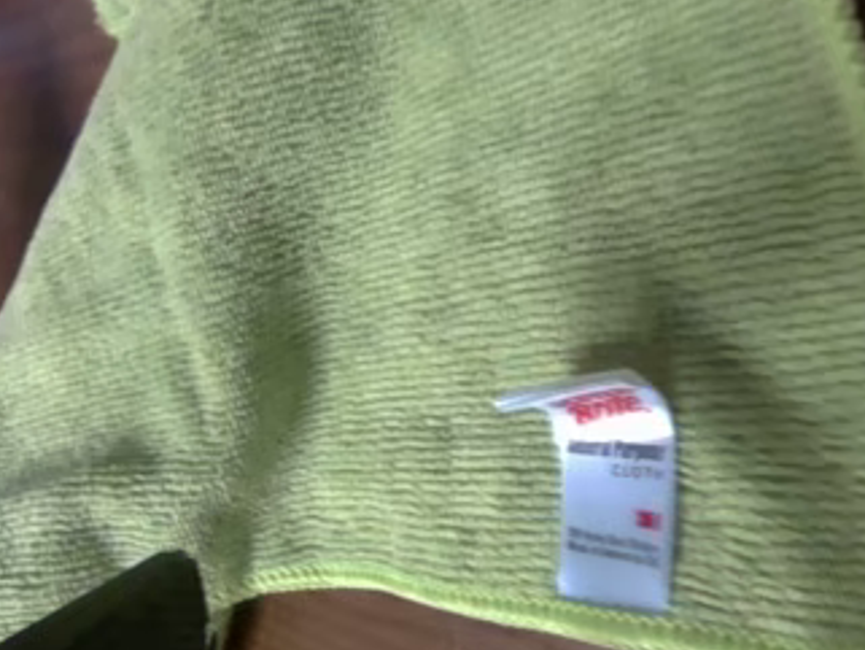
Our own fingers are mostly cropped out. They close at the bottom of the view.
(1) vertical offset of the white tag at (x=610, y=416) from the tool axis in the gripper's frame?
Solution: 8 millimetres up.
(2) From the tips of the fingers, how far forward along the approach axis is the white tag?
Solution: 30 millimetres.
